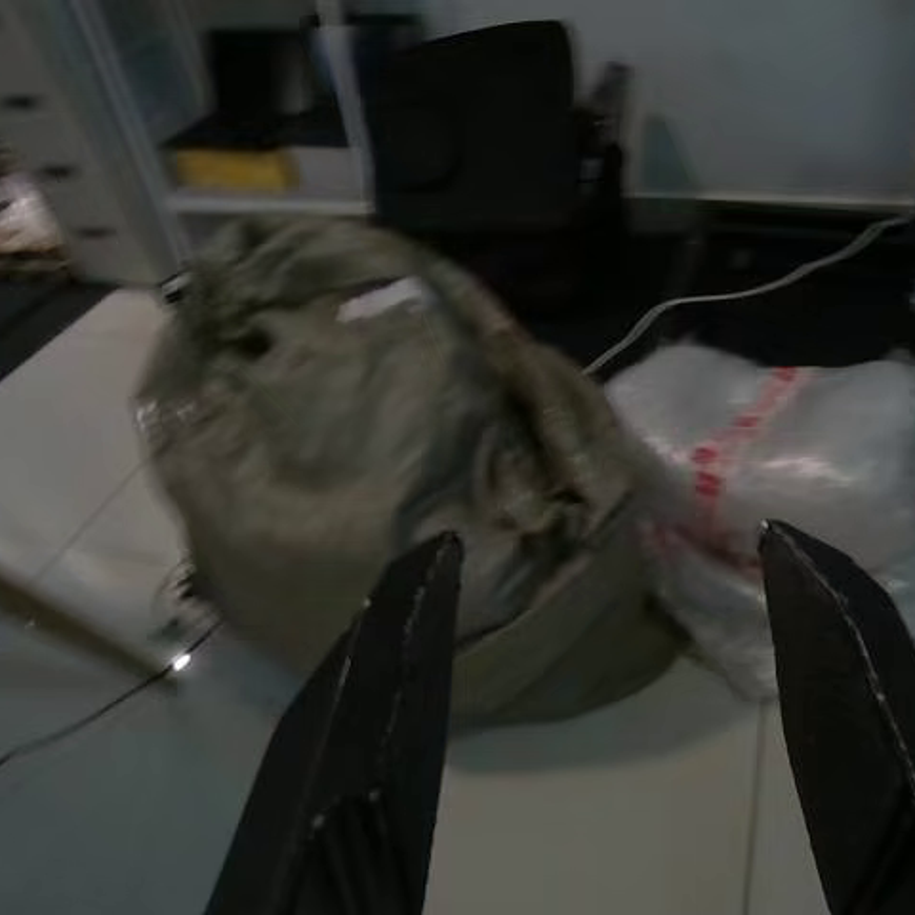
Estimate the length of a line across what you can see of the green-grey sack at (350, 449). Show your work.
Actual size ≈ 67.3 cm
Edges: (179, 301), (631, 691)
Size in the image = √((631 - 179)² + (691 - 301)²) = 597 px
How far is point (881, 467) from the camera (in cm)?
84.6
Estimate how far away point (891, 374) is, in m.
0.923
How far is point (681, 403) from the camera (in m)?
0.978
